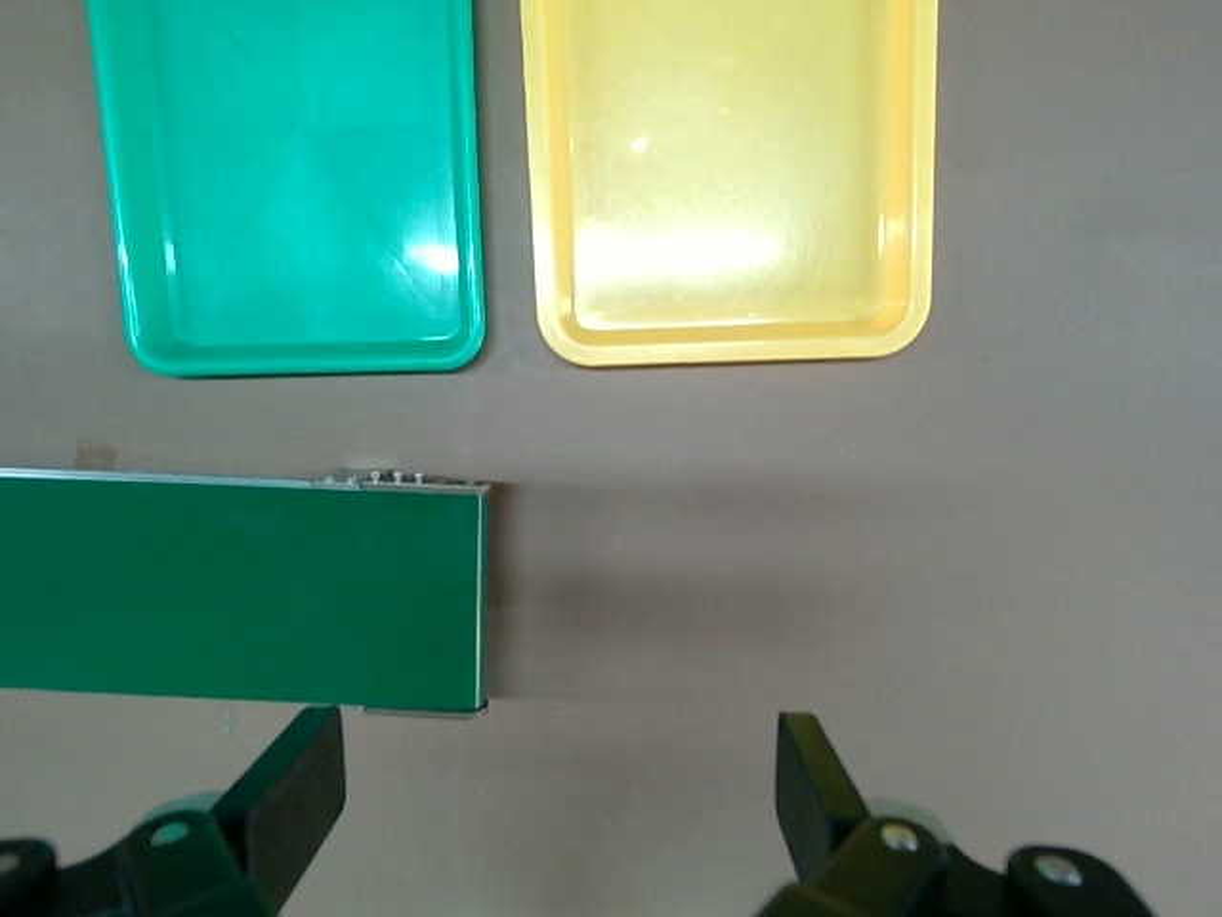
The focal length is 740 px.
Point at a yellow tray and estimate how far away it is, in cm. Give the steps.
Location: (732, 151)
Edges: (531, 182), (932, 182)
Span in the image = 932 - 531 = 401 px
Real span ≈ 26.7 cm
Distance = focal length · real span / span in the image = 740 · 26.7 / 401 = 49.3 cm
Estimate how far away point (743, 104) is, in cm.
50.2
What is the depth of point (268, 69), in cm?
50.6
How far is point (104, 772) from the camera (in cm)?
58.4
